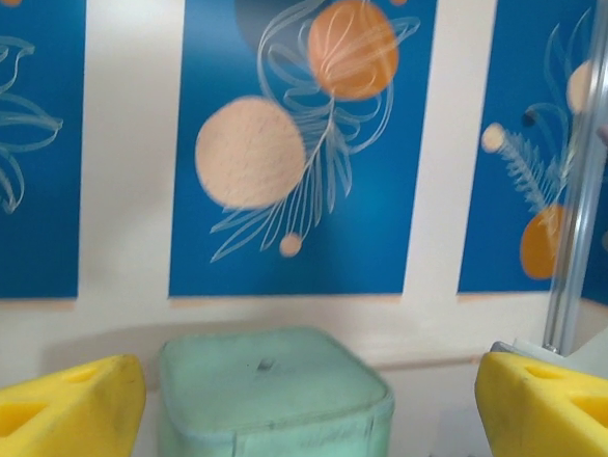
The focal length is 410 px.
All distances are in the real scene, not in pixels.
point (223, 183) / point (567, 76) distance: 71.9 cm
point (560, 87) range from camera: 80.9 cm
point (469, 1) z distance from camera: 70.7 cm
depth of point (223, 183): 62.4 cm
